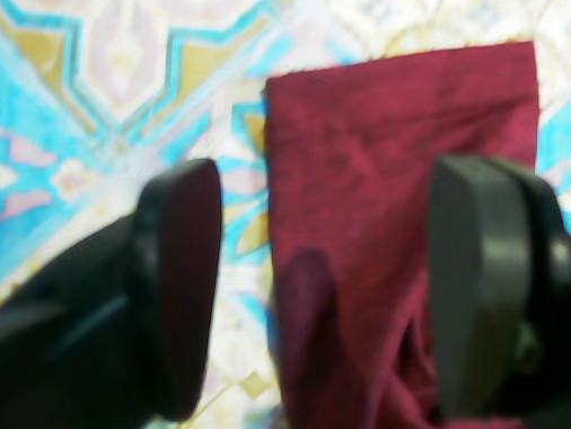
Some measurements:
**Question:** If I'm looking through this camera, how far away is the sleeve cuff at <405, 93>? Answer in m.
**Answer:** The sleeve cuff at <405, 93> has a depth from the camera of 0.215m.

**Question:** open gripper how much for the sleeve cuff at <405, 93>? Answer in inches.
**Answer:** The span of the sleeve cuff at <405, 93> from edge to edge is 0.9in.

